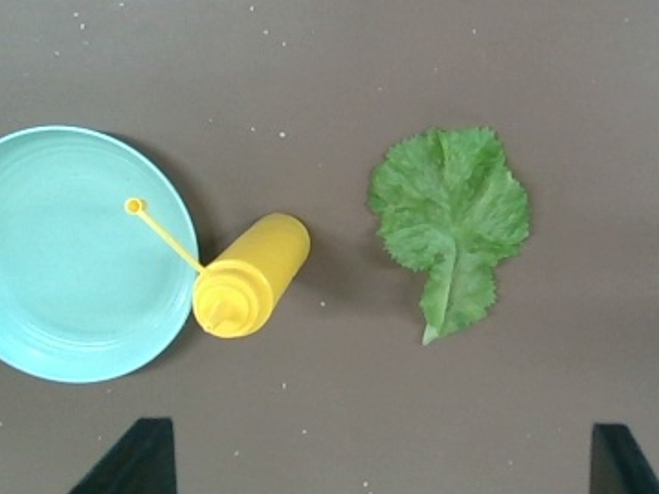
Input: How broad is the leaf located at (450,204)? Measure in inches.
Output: I'd put it at 4.3 inches.
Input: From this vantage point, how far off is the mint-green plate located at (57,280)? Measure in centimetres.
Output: I'd say 55.2 centimetres.
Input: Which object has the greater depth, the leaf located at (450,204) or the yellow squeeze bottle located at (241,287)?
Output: The leaf lies farther out.
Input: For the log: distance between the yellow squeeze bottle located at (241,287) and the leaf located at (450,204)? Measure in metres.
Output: Somewhere around 0.186 metres.
